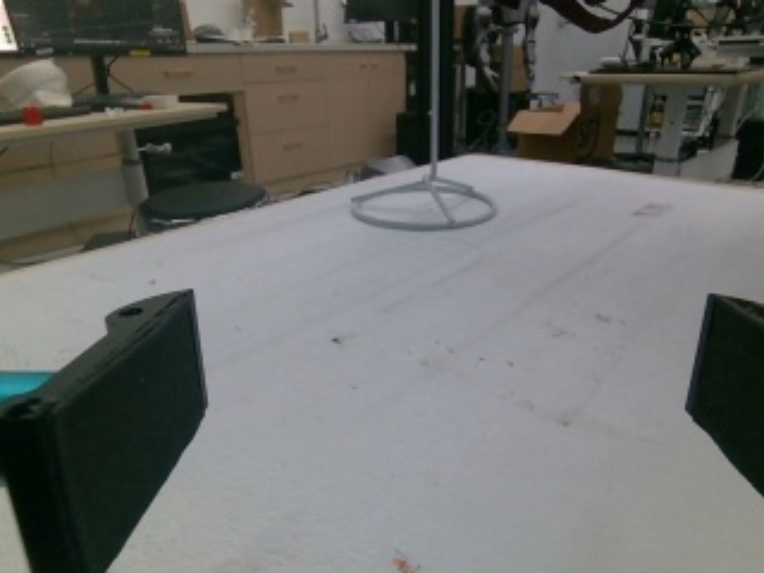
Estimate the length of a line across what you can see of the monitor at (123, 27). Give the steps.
Physical size ≈ 51.6 cm
Edges: (15, 27), (182, 27)
Apparent size = 182 - 15 = 167 px
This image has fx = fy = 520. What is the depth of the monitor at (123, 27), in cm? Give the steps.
Distance from the camera = focal length × physical size / apparent size = 520 × 51.6 / 167 = 160.7 cm
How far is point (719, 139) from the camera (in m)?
2.428
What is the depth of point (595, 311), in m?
0.292
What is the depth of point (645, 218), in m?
0.454
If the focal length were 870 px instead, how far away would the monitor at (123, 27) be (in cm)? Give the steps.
Distance from the camera = focal length × physical size / apparent size = 870 × 51.6 / 167 = 268.8 cm
